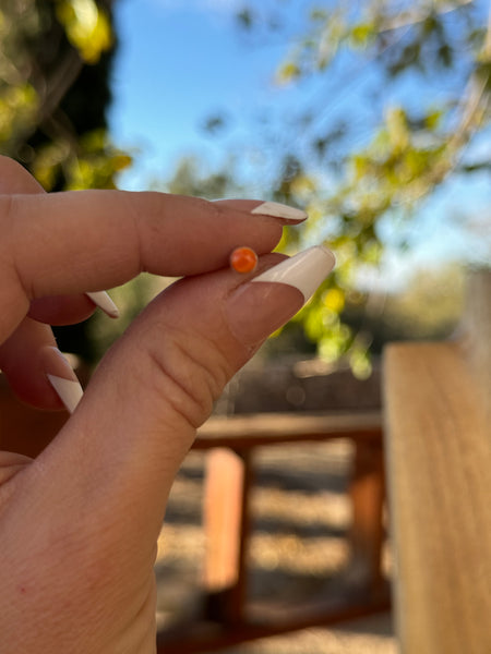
What distance separates the wooden post located at 226,532 from the camera? No need to be exact. -> about 3.8 metres
